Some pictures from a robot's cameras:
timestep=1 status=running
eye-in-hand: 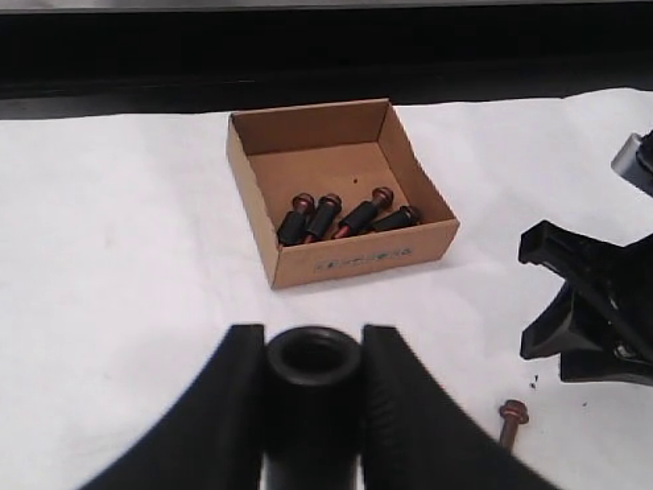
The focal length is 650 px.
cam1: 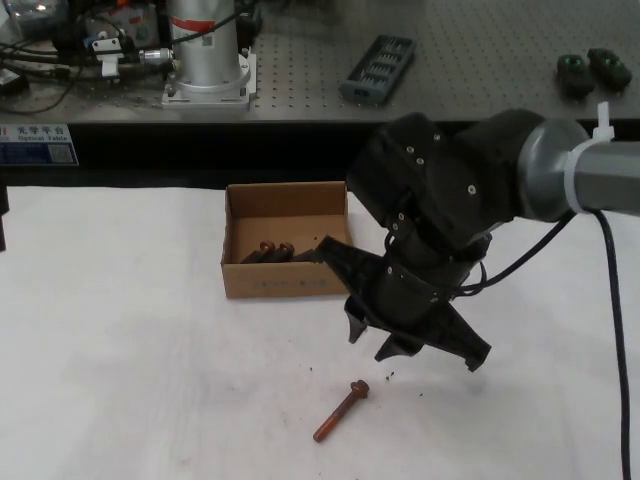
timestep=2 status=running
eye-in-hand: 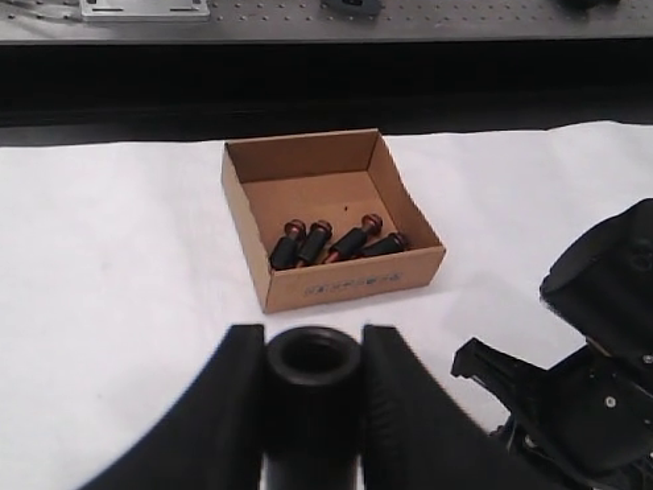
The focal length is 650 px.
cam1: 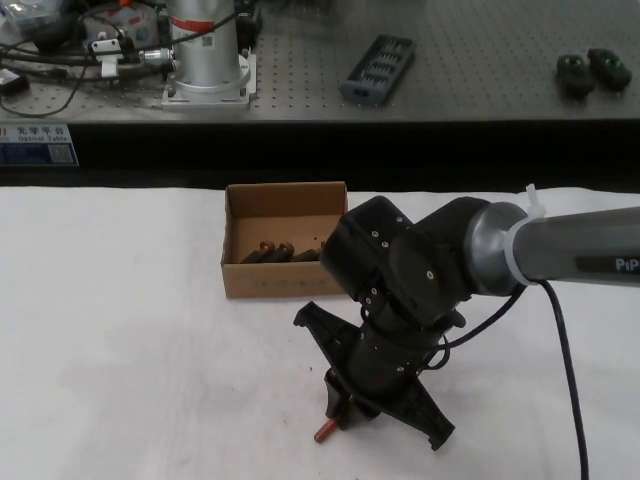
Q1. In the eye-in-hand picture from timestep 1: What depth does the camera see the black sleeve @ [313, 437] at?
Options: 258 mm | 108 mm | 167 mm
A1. 108 mm

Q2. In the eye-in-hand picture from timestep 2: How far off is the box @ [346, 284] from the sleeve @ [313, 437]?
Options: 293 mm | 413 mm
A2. 413 mm

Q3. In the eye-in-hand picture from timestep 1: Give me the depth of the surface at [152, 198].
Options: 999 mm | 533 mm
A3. 533 mm

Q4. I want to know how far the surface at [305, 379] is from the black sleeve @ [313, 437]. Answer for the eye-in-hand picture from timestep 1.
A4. 11 mm

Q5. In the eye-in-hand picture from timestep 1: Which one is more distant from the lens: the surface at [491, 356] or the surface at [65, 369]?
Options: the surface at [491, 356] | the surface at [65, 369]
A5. the surface at [491, 356]

